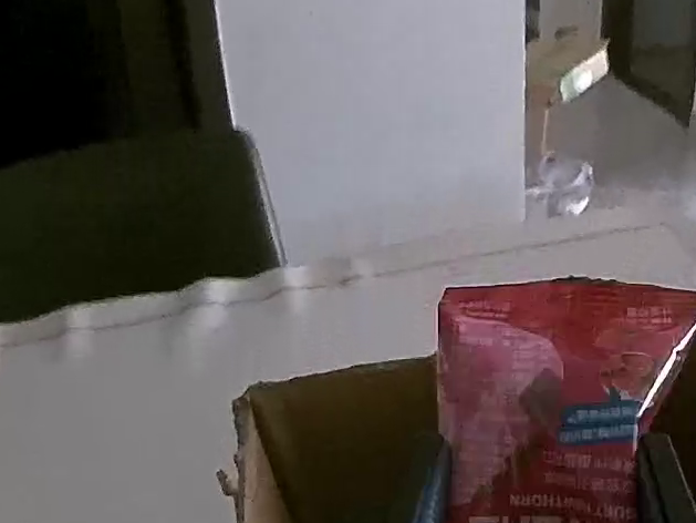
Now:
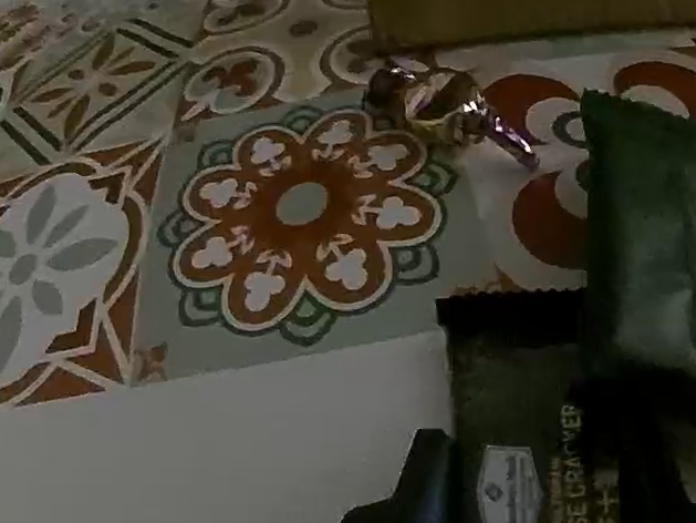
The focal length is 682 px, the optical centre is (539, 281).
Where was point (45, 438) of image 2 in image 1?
out of view
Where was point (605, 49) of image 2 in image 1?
out of view
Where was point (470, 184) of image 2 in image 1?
out of view
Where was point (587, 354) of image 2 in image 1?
out of view
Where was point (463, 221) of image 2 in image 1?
out of view
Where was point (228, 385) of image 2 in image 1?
out of view
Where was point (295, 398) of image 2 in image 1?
out of view
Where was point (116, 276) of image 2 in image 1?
out of view
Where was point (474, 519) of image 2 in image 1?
out of view
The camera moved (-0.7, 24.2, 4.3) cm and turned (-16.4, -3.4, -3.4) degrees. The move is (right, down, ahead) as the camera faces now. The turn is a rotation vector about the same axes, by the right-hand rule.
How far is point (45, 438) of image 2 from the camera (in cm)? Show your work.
In image 1: out of view, so can't triangulate
Estimated depth ≈ 12.5 cm
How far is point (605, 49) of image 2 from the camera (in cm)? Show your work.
In image 1: out of view, so can't triangulate
Estimated depth ≈ 22.2 cm
